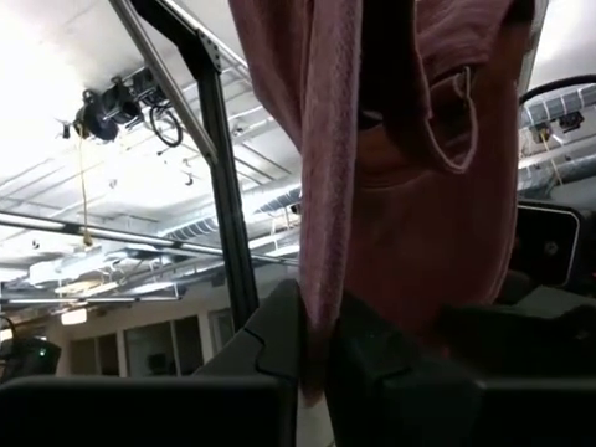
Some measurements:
In this image, which is closer: the spot at pixel x=420, y=353 or the spot at pixel x=559, y=118? -> The spot at pixel x=420, y=353.
The spot at pixel x=395, y=178 from the spot at pixel x=420, y=353, distance? -> Approximately 0.11m.
How far from the camera would you say the spot at pixel x=39, y=190 is? -> Approximately 3.56m.
distance from camera to the spot at pixel x=176, y=41? -> Approximately 0.67m.
